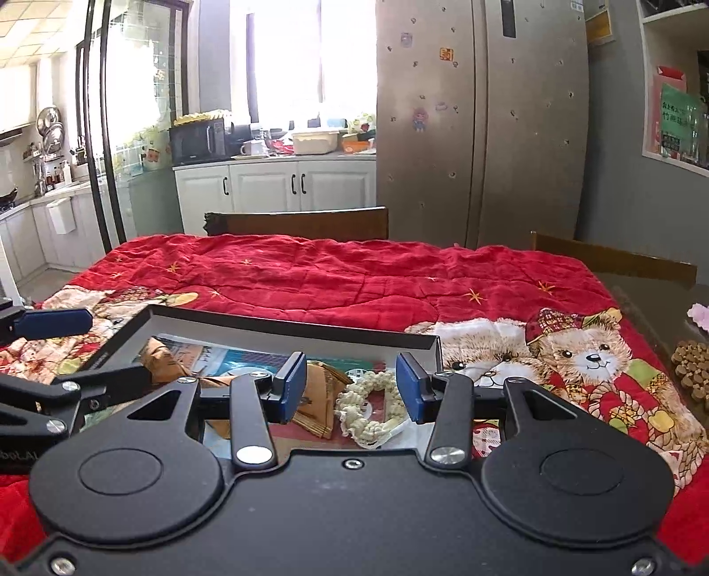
What depth would a depth sensor at the camera report for the surface at (504, 74)?
102.0 cm

How far away from the viewer does the surface at (450, 65) sit?
105.7 cm

At what distance from the camera does the surface at (487, 184) appear?
123.8 cm

